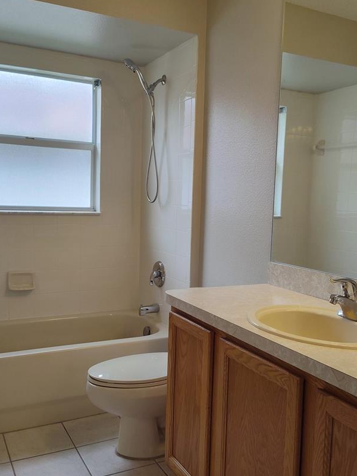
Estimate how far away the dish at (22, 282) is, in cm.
309.0
